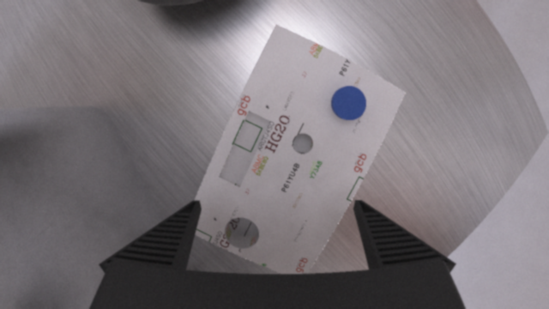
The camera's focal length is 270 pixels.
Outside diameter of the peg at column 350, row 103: 0.02 m
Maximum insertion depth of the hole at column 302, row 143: 0.01 m
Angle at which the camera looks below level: 81 deg
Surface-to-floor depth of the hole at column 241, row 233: 0.02 m
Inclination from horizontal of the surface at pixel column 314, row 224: 0 deg
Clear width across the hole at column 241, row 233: 0.02 m
